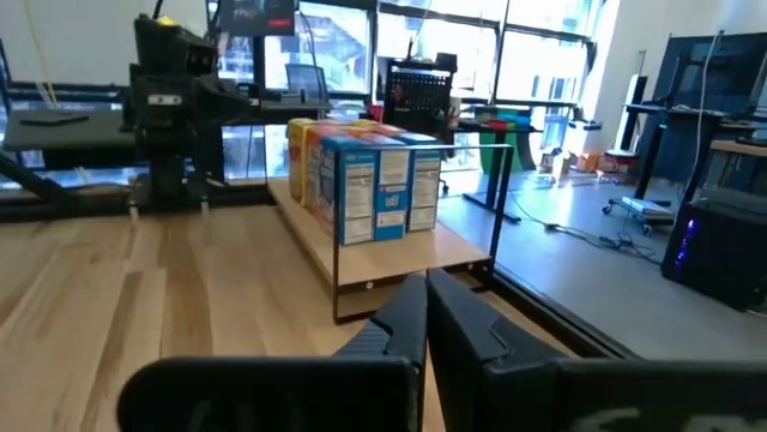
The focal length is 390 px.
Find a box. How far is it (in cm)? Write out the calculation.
Pixel: (357, 161)
Opposite edges: (345, 244), (349, 137)
Apparent size = √((349 - 345)² + (244 - 137)²) = 107 px
True size ≈ 12.7 cm
Depth = focal length × true size / apparent size = 390 × 12.7 / 107 = 46.3 cm
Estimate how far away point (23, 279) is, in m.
0.441
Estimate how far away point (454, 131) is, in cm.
291.5
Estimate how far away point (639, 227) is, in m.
3.380
